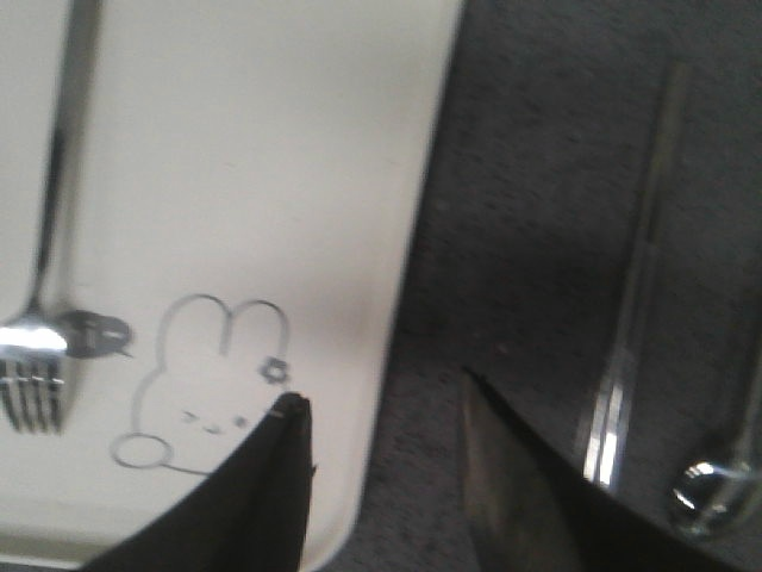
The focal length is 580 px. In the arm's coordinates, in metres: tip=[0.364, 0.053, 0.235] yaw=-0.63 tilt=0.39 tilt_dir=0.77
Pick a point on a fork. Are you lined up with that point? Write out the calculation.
Fork: at (32, 344)
Going straight down, the gripper lands at: (371, 361)
Gap right in the picture ~ -0.126 m
Gap up in the picture ~ 0.011 m
Picture right, in the arm's axes = (cos(yaw), sin(yaw)) = (cos(-0.63), sin(-0.63)) = (0.808, -0.589)
Picture up, in the arm's axes = (-sin(yaw), cos(yaw)) = (0.589, 0.808)
Move = gap right * picture right + gap up * picture up = -0.126 * (0.808, -0.589) + 0.011 * (0.589, 0.808) = (-0.095, 0.083) m
New position = tip + move = (0.364, 0.053) + (-0.095, 0.083) = (0.269, 0.136) m
Distance to move = sqrt((-0.095)**2 + 0.083**2) = 0.126 m
Lined up (within 0.02 m)? 0.126 >= 0.02, so no
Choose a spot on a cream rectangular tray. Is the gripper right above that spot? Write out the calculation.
Cream rectangular tray: at (257, 134)
Going straight down, the gripper lands at: (371, 361)
Gap right in the picture ~ -0.041 m
Gap up in the picture ~ 0.089 m
Picture right, in the arm's axes = (cos(yaw), sin(yaw)) = (cos(-0.63), sin(-0.63)) = (0.808, -0.589)
Picture up, in the arm's axes = (-sin(yaw), cos(yaw)) = (0.589, 0.808)
Move = gap right * picture right + gap up * picture up = -0.041 * (0.808, -0.589) + 0.089 * (0.589, 0.808) = (0.019, 0.096) m
New position = tip + move = (0.364, 0.053) + (0.019, 0.096) = (0.383, 0.149) m
Distance to move = sqrt(0.019**2 + 0.096**2) = 0.098 m
Lined up (within 0.02 m)? 0.098 >= 0.02, so no
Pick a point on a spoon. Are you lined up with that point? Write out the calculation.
Spoon: at (716, 493)
Going straight down, the gripper lands at: (371, 361)
Gap right in the picture ~ 0.142 m
Gap up in the picture ~ -0.061 m
Picture right, in the arm's axes = (cos(yaw), sin(yaw)) = (cos(-0.63), sin(-0.63)) = (0.808, -0.589)
Picture up, in the arm's axes = (-sin(yaw), cos(yaw)) = (0.589, 0.808)
Move = gap right * picture right + gap up * picture up = 0.142 * (0.808, -0.589) + (-0.061) * (0.589, 0.808) = (0.079, -0.133) m
New position = tip + move = (0.364, 0.053) + (0.079, -0.133) = (0.443, -0.080) m
Distance to move = sqrt(0.079**2 + (-0.133)**2) = 0.155 m
Lined up (within 0.02 m)? 0.155 >= 0.02, so no
